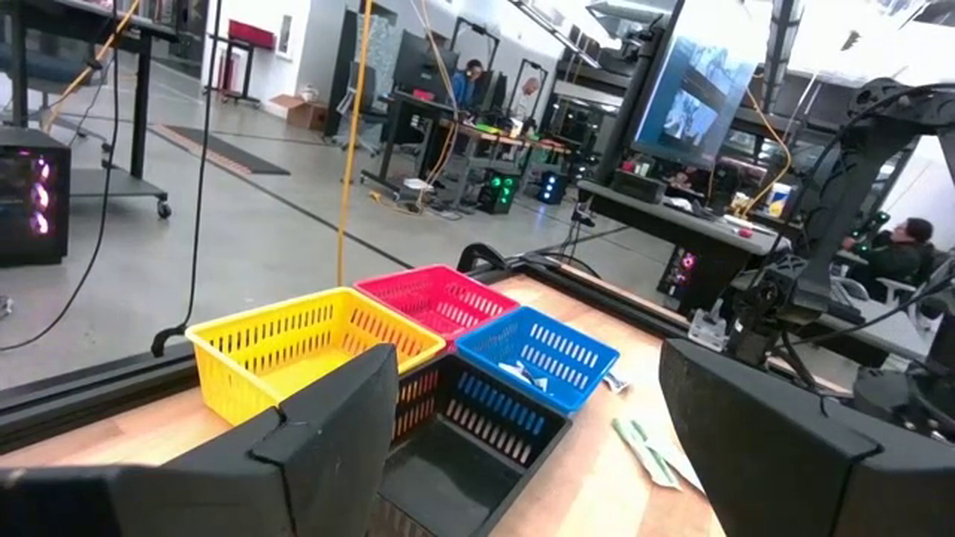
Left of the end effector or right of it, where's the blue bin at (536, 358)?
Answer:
Right
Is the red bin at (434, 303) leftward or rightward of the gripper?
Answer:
Left
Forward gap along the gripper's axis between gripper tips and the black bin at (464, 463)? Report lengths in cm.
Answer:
18.8 centimetres
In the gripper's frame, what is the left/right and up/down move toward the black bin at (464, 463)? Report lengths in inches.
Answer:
Left by 0.9 inches, down by 7.7 inches
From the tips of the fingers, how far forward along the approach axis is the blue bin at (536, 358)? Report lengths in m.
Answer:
0.354 metres
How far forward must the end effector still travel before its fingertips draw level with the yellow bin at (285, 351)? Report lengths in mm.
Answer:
234 millimetres
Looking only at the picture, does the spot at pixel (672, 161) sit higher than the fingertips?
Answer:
Yes
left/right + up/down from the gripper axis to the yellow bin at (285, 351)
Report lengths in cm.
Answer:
Left by 16.3 centimetres, down by 12.8 centimetres
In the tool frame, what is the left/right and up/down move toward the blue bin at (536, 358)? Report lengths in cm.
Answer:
Right by 4.6 centimetres, down by 20.4 centimetres
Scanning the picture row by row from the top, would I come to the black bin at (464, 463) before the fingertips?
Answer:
No
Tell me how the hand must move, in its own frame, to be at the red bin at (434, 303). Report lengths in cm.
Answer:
Left by 6.5 centimetres, down by 16.5 centimetres, forward by 41.0 centimetres
